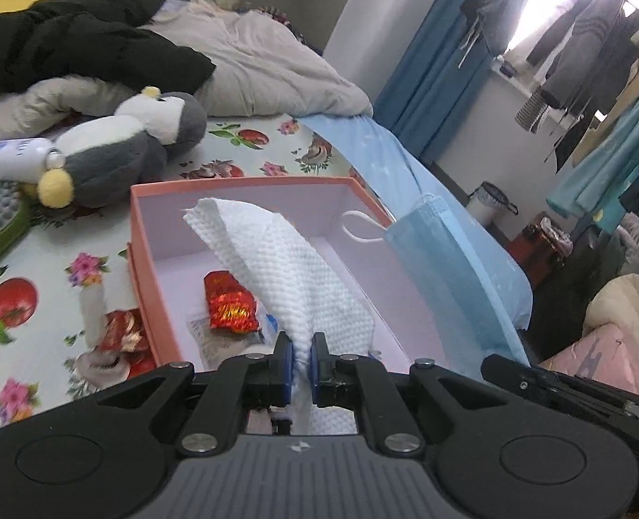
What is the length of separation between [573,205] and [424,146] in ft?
4.762

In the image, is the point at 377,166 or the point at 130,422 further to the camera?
the point at 377,166

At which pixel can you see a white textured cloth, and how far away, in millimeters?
(285,266), 149 millimeters

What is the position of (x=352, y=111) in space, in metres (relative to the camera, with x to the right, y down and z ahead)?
(0.103, -0.452, 0.983)

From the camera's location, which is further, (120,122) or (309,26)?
(309,26)

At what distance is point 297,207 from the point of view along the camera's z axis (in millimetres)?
477

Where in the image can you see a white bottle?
[11,156]

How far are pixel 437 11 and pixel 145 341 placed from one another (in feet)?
8.520

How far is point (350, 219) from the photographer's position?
50.7 centimetres

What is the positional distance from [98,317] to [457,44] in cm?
245.6

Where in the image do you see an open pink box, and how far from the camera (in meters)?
(229, 186), 0.385 meters

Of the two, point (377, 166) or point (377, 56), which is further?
point (377, 56)

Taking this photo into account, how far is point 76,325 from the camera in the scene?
0.999 feet

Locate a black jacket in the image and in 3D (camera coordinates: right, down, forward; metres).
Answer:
[59, 46], at (-0.458, -0.387, 0.391)

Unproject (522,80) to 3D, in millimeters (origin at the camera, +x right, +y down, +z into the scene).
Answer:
(1039, -901, 1344)

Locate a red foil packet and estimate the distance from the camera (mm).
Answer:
(229, 305), 366 mm

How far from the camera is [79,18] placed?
407 mm

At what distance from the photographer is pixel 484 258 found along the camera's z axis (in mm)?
752

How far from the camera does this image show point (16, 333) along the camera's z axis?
0.258 meters

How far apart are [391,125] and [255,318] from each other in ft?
8.061

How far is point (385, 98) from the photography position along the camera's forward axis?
2.396m

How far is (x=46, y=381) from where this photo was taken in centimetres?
24.8
